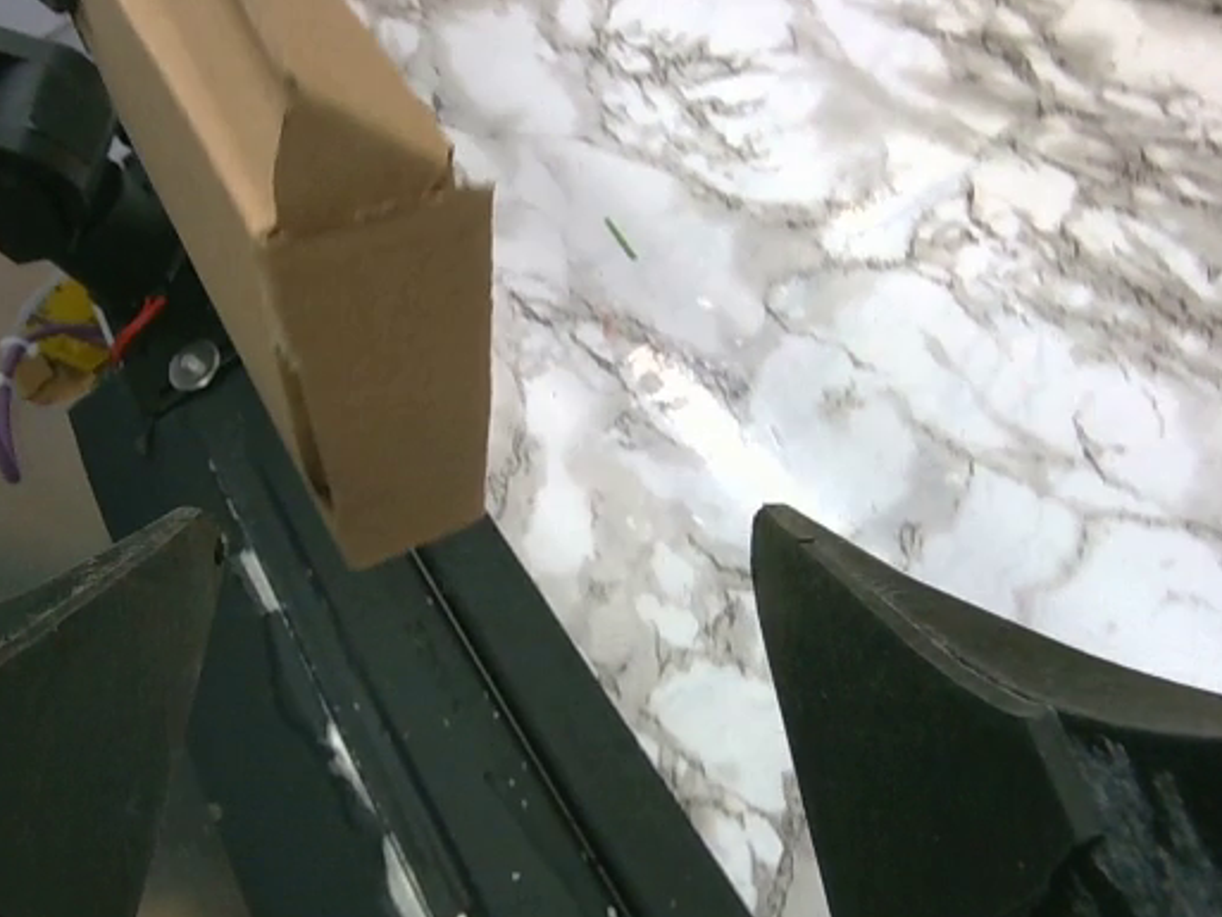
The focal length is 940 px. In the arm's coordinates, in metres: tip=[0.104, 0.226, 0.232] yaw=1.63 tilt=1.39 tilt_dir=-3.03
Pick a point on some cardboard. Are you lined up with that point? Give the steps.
Cardboard: pixel (298, 160)
Going straight down, the gripper lands at: (480, 528)
Gap right in the picture ≈ 0.010 m (as if seen from straight overhead; perspective puts the point's pixel left of the landing spot)
Gap up in the picture ≈ 0.009 m
Picture right, in the arm's axes = (cos(yaw), sin(yaw)) = (cos(1.63), sin(1.63)) = (-0.059, 0.998)
Picture up, in the arm's axes = (-sin(yaw), cos(yaw)) = (-0.998, -0.059)
Move = gap right * picture right + gap up * picture up = 0.010 * (-0.059, 0.998) + 0.009 * (-0.998, -0.059) = (-0.010, 0.009) m
New position = tip + move = (0.104, 0.226) + (-0.010, 0.009) = (0.094, 0.235) m
Length of the move = sqrt((-0.010)^2 + 0.009^2) = 0.013 m
Lined up (within 0.02 m)? 0.013 < 0.02, so yes
